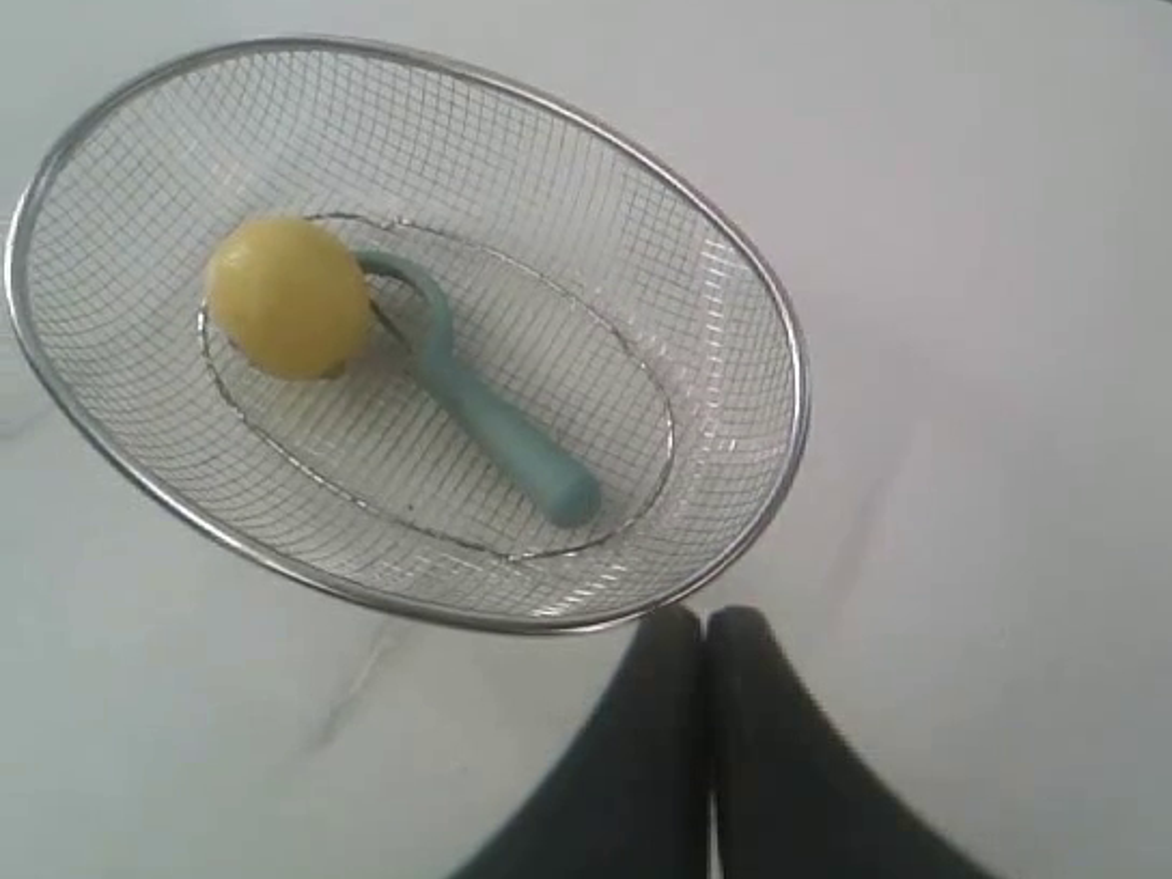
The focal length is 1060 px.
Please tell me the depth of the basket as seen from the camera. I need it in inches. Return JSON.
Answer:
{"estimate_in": 17.0}
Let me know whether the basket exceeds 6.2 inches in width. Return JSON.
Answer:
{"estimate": true}
